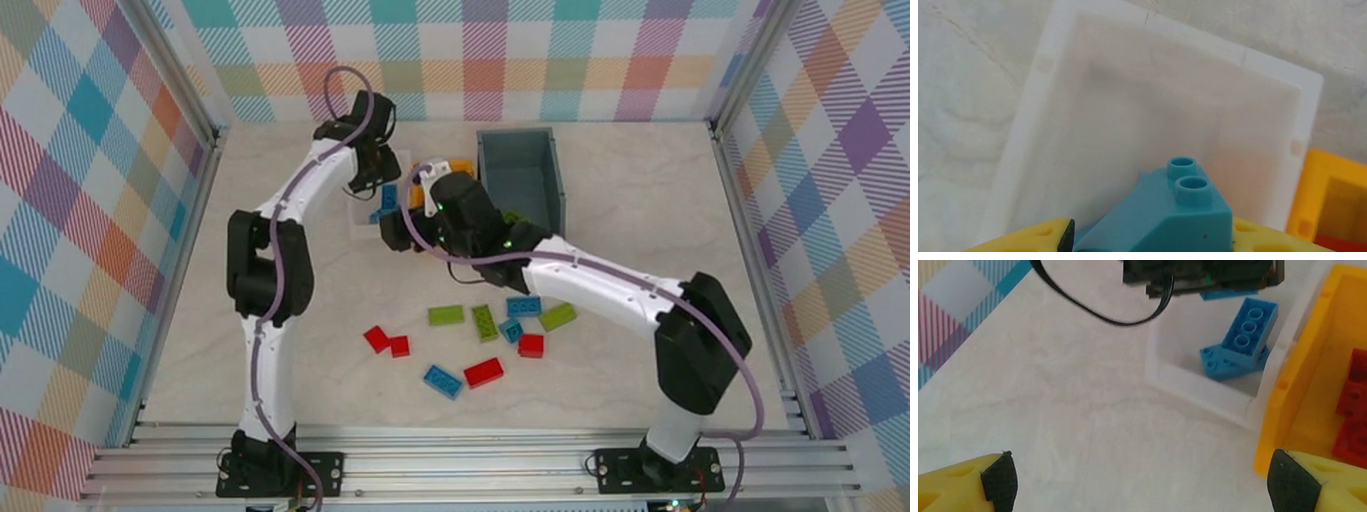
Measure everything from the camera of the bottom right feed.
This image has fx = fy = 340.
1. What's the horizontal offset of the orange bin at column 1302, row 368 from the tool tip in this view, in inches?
right by 4.8 inches
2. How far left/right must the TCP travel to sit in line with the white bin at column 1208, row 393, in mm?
right by 62 millimetres
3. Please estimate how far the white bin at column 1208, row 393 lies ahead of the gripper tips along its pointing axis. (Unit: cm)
17.8 centimetres
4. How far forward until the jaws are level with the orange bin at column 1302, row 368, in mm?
149 millimetres
